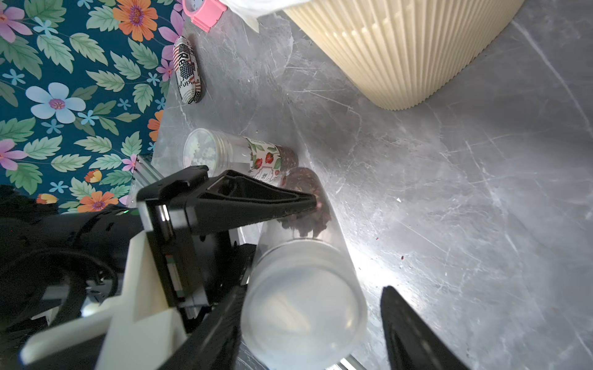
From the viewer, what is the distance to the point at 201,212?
0.434 ft

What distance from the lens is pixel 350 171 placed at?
0.32 meters

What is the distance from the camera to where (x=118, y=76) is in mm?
553

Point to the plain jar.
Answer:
[298, 256]

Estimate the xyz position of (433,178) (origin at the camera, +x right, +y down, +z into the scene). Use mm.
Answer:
(165, -2, 269)

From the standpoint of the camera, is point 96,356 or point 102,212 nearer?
point 96,356

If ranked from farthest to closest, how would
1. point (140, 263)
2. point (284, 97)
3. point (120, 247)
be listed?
point (284, 97)
point (120, 247)
point (140, 263)

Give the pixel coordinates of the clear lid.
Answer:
(303, 301)

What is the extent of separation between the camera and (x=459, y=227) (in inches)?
10.03

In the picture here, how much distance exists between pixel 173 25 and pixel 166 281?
0.72 m

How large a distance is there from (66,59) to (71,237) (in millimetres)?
586

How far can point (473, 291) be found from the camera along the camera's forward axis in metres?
0.25

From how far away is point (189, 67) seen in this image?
0.49 meters

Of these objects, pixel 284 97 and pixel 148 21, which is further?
pixel 148 21

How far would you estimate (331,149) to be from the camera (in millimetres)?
340

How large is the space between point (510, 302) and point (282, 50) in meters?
0.48

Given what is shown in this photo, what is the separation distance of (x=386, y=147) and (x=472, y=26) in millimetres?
152

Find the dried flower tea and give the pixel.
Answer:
(305,217)

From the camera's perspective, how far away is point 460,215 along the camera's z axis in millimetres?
254

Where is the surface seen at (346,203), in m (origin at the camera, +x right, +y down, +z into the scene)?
(0.064, 0.034, 0.325)

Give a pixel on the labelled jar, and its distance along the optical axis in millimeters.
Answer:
(253, 156), 272 millimeters
